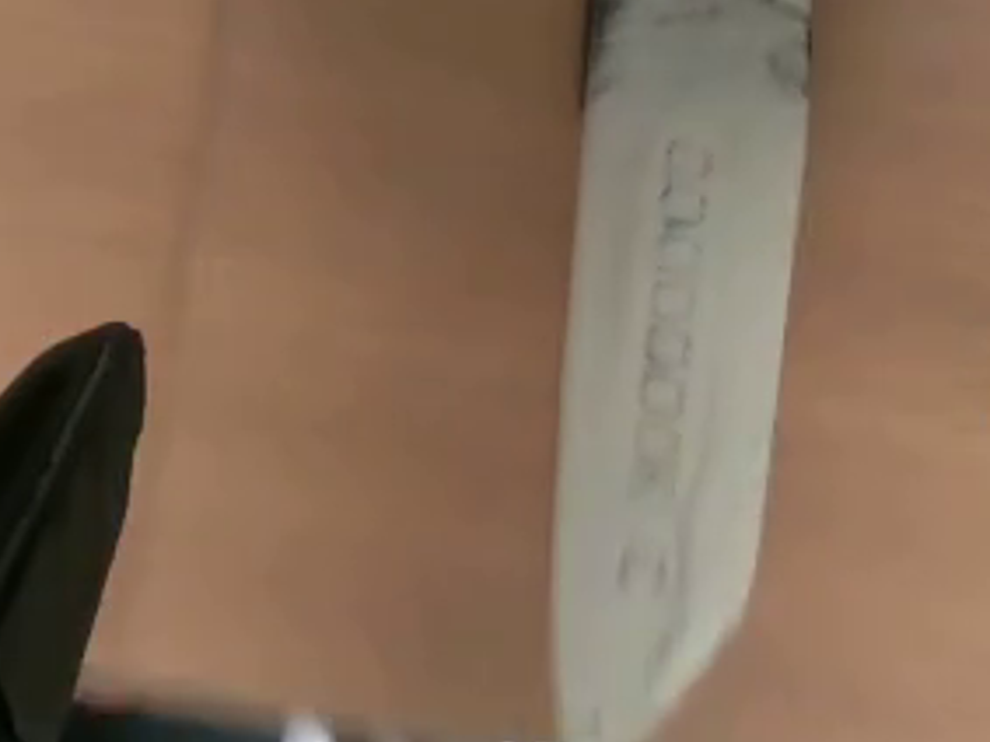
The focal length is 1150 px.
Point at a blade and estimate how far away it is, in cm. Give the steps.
Location: (676, 428)
Edges: (576, 242), (792, 266)
Size in pixels = √((792 − 576)² + (266 − 242)²) = 217 px
Actual size ≈ 4.5 cm
Depth = focal length × actual size ÷ size in pixels = 1150 × 4.5 ÷ 217 = 23.8 cm
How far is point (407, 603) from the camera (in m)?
0.253
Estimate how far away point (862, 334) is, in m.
0.247
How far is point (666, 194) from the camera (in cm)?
23.8
